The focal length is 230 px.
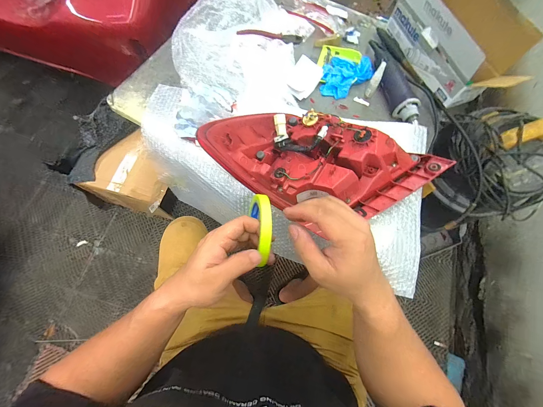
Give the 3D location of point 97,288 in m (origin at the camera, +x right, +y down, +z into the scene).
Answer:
(-0.783, 0.382, 1.055)

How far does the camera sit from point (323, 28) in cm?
71.4

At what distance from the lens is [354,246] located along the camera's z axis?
0.783ft

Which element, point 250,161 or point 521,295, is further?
point 521,295

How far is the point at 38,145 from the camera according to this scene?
1.33m

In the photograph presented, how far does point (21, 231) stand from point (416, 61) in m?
1.65

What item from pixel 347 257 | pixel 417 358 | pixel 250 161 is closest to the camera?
pixel 347 257

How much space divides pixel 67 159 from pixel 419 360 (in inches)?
51.45

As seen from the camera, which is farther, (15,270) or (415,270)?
(15,270)

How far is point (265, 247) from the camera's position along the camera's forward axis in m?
0.28

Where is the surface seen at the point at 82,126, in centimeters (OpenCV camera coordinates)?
(-74.8, -30.6, 93.1)

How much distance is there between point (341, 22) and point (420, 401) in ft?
2.97

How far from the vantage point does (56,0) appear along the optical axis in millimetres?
780

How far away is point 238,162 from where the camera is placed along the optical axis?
0.44 meters

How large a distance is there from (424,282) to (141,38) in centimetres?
159.9

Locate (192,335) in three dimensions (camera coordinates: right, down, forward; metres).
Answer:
(-0.168, 0.280, 0.498)

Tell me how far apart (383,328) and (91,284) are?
1.24m

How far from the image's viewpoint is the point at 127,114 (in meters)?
0.59

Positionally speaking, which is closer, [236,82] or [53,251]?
[236,82]

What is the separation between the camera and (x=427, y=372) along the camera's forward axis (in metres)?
0.30

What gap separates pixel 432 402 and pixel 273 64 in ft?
2.37

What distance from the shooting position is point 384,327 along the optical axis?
0.921ft

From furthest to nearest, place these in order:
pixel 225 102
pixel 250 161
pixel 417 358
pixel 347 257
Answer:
pixel 225 102 → pixel 250 161 → pixel 417 358 → pixel 347 257
